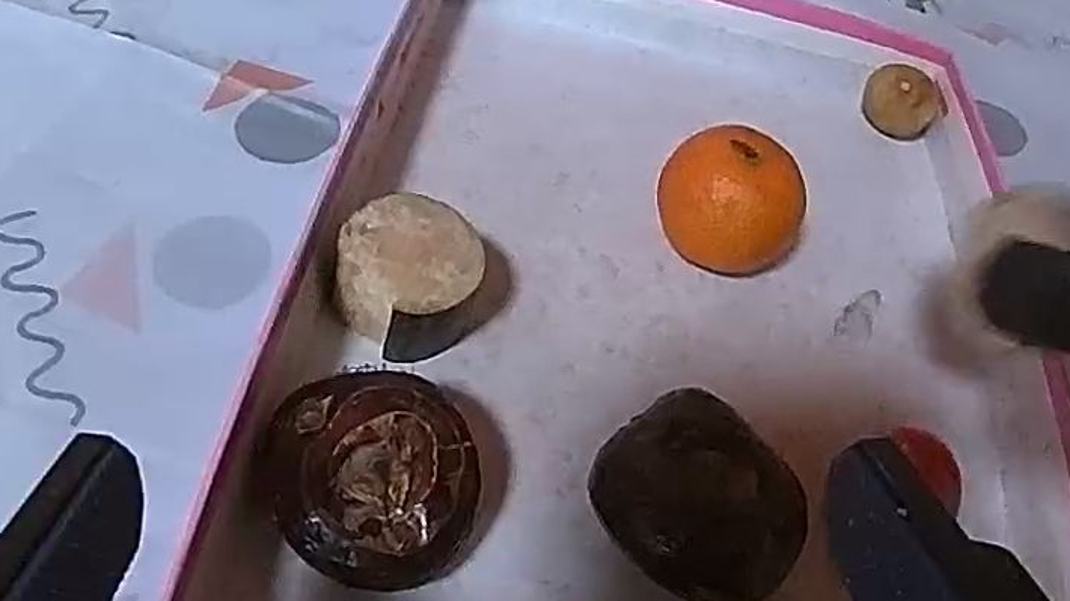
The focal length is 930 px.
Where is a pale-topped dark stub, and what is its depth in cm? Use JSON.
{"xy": [410, 273], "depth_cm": 20.3}
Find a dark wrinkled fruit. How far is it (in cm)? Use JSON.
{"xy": [380, 481], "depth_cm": 16.4}
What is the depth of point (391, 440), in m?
0.170
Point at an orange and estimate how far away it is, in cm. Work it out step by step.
Location: (731, 198)
Edge pixels: (732, 124), (732, 277)
Span in the image = 277 - 124 = 153 px
Actual span ≈ 4.0 cm
Distance = focal length · actual span / span in the image = 930 · 4.0 / 153 = 24.3 cm
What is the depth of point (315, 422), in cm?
17.2
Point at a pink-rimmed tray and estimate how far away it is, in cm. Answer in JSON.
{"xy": [339, 187], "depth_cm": 21.7}
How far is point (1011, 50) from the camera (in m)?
0.364
